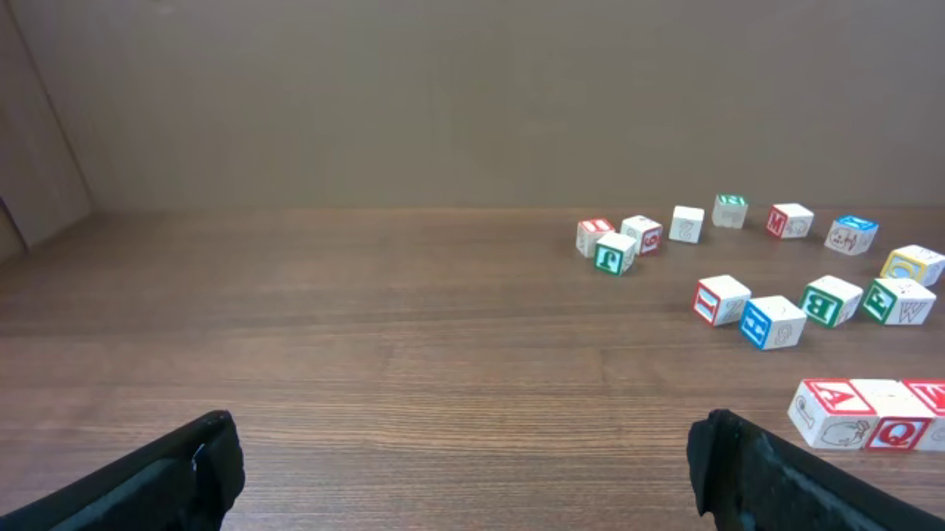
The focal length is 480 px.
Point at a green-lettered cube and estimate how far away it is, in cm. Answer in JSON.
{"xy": [614, 245], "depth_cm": 46.0}
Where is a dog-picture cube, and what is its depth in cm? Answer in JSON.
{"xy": [832, 413], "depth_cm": 27.7}
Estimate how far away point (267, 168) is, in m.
0.614
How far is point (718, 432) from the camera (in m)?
0.090
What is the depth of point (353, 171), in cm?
61.1
